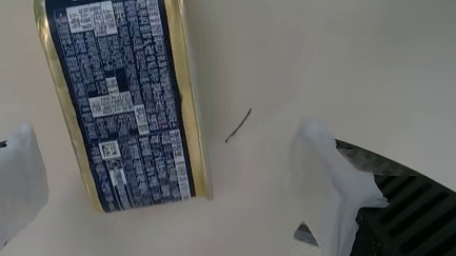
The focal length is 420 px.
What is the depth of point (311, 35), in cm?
20.4
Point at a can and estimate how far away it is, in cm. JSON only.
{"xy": [113, 30], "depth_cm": 14.2}
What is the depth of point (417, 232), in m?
0.078
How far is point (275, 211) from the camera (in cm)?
24.7
